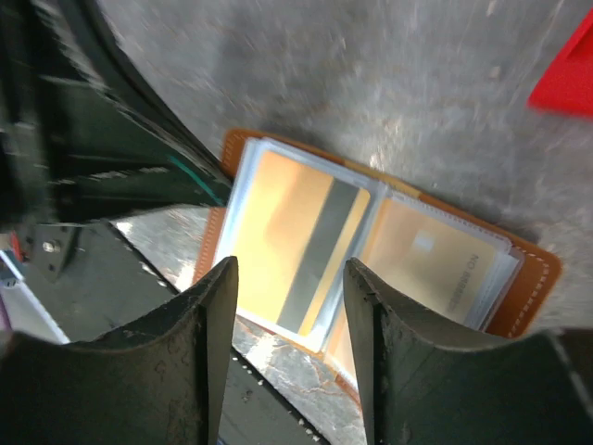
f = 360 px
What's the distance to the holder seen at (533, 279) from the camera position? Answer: 13.8 cm
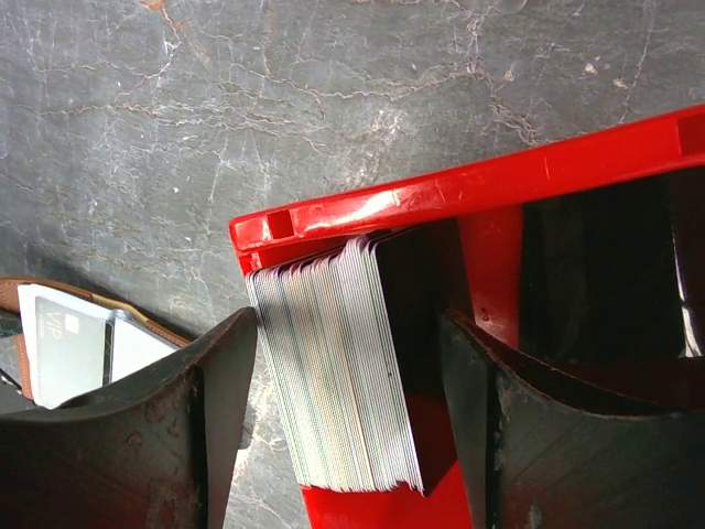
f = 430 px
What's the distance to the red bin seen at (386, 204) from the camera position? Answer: 9.9 cm
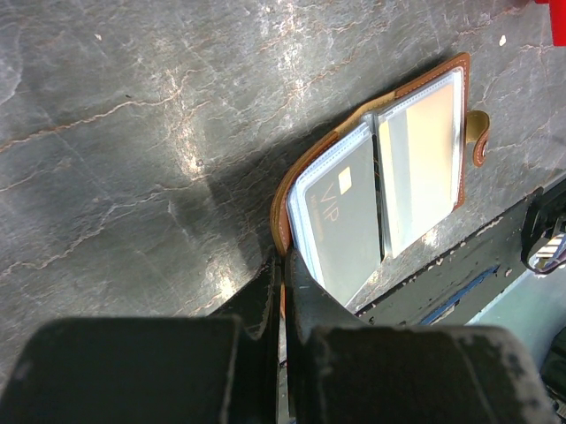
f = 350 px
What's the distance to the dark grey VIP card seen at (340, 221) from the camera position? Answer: 16.1 cm
